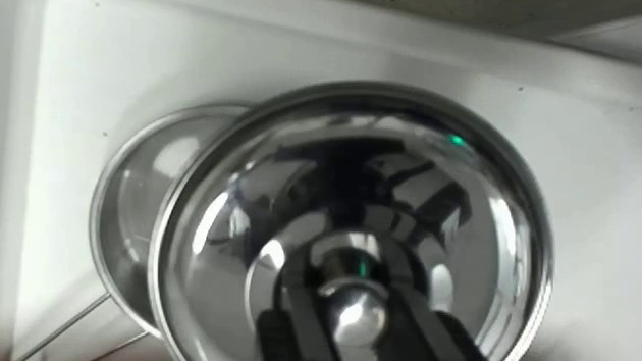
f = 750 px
Q1. Where in the image can you see the lid?
A1. (339, 179)

